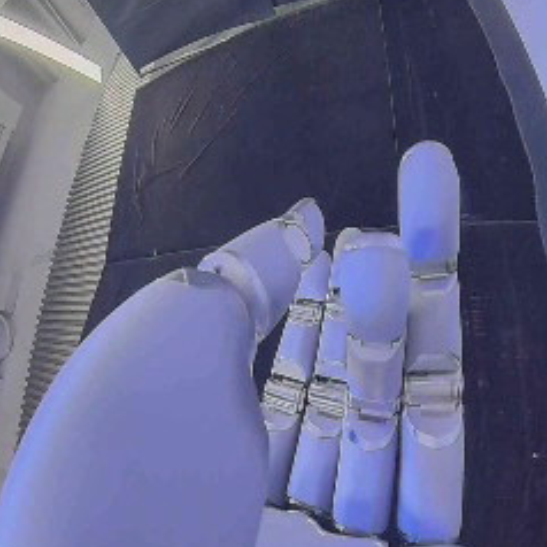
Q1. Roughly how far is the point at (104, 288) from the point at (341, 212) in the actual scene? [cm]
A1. 86.4

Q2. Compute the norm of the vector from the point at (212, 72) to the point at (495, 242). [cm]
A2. 110.4

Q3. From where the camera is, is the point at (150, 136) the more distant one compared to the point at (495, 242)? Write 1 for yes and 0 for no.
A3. 1

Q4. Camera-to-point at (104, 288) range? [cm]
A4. 106.4

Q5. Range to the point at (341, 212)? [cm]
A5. 82.8

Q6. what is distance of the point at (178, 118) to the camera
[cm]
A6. 118.1

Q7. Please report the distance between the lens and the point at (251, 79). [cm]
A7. 109.3

